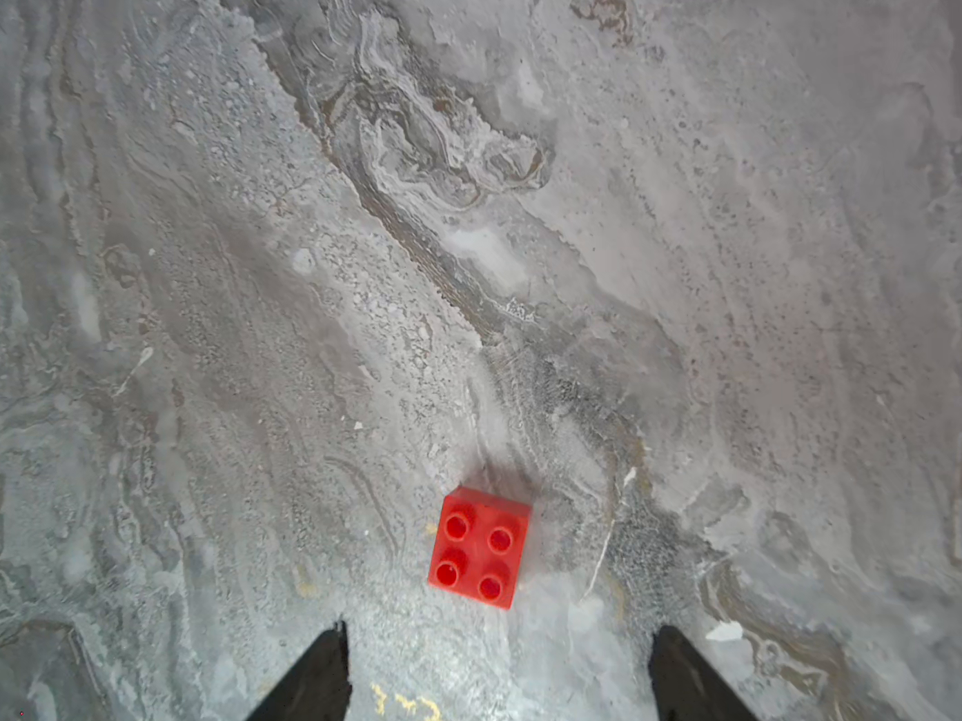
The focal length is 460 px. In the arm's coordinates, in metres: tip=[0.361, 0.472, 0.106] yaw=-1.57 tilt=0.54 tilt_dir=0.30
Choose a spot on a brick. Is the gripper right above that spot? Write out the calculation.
Brick: pixel (479, 547)
Where the gripper would land: (543, 545)
Error right in the picture ≈ -0.021 m
Error up in the picture ≈ 0.003 m
Picture right, in the arm's axes = (cos(yaw), sin(yaw)) = (cos(-1.57), sin(-1.57)) = (0.001, -1.000)
Picture up, in the arm's axes = (-sin(yaw), cos(yaw)) = (1.000, 0.001)
Move = error right * picture right + error up * picture up = -0.021 * (0.001, -1.000) + 0.003 * (1.000, 0.001) = (0.003, 0.021) m
Goal = tip + move = (0.361, 0.472) + (0.003, 0.021) = (0.364, 0.493) m
Length of the move = sqrt(0.003^2 + 0.021^2) = 0.021 m
Lined up (within 0.02 m)? 0.021 >= 0.02, so no
